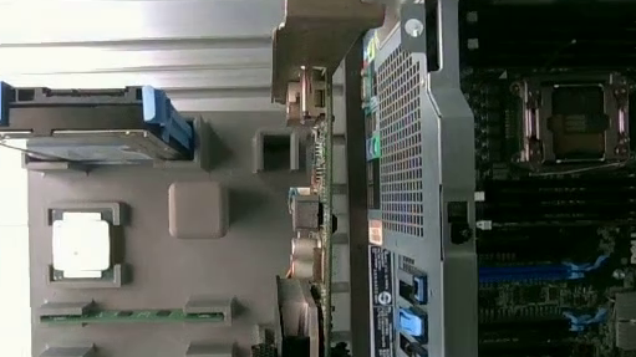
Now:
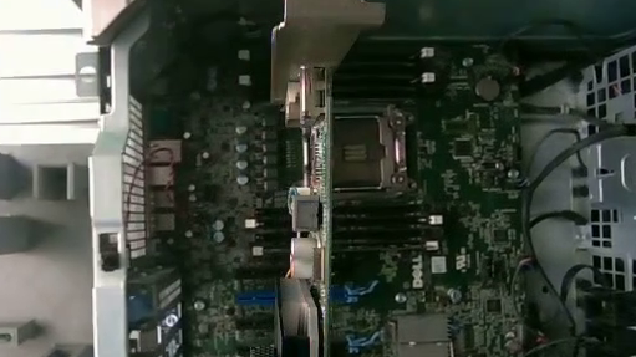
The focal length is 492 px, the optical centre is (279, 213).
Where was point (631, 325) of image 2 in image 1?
out of view
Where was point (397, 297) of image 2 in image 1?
[615, 274]
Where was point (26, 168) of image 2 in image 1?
[222, 137]
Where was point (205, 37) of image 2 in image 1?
out of view
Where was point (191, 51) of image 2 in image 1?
hidden
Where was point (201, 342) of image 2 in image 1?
hidden
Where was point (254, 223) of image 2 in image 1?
[482, 196]
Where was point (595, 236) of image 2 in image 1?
out of view
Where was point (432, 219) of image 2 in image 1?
out of view
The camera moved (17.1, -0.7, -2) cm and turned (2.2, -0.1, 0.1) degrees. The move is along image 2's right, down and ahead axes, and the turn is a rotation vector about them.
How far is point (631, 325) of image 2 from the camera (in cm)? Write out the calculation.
Same point in image 1: out of view, so can't triangulate
Depth by eye ≈ 33.5 cm
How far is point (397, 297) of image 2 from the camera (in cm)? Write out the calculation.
Same point in image 1: (615, 274)
Lens distortion: small
Corrected for the turn = (615, 274) rotated by (-2.2, 0.1, -0.1) degrees = (618, 293)
Parallax in x = 618 - 397 = 221 px
Pixels from centre = 618 - 279 = 339 px
Depth = (focal length · move right - pixels from centre · move ahead) / parallax = (492 · 17.1 - 339 · (-2)) / 221 = (8413.2 - (-678)) / 221 = 9091.2 / 221 = 41.1 cm
